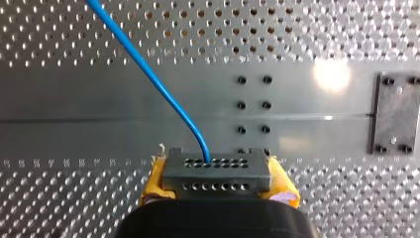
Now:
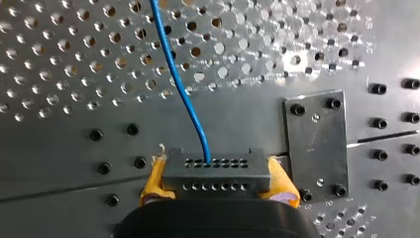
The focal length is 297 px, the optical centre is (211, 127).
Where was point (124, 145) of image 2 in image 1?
[255, 89]
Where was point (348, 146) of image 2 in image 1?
[419, 116]
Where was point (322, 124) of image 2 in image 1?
[404, 95]
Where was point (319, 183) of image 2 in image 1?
[393, 142]
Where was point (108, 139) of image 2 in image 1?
[245, 83]
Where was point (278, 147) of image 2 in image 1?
[367, 108]
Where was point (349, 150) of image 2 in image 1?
[419, 119]
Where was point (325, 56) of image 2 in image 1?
[415, 45]
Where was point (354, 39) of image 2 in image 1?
out of view
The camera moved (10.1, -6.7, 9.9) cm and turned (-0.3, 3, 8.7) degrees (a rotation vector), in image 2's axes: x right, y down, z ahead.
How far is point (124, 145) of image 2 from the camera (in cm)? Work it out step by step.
In image 1: (255, 89)
Lens distortion: small
Corrected for the turn = (255, 89) rotated by (0.3, -3, -8.7) degrees = (233, 83)
Shift in x = 233 - 124 = 109 px
Pixels from centre = 233 - 211 = 22 px
Depth = (focal length * move right - pixels from centre * move ahead) / shift = (297 * 10.1 - 22 * 9.9) / 109 = (2999.7 - 217.8) / 109 = 2781.9 / 109 = 25.5 cm
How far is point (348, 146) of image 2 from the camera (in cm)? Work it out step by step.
In image 1: (419, 116)
Lens distortion: small
Corrected for the turn = (419, 116) rotated by (0.3, -3, -8.7) degrees = (393, 86)
Shift in y = 86 - 146 = -60 px
Pixels from centre = 86 - 127 = -41 px
Depth = (focal length * move down - pixels from centre * move ahead) / shift = (297 * (-6.7) - (-41) * 9.9) / (-60) = (-1989.9 - (-405.9)) / (-60) = -1584 / (-60) = 26.4 cm
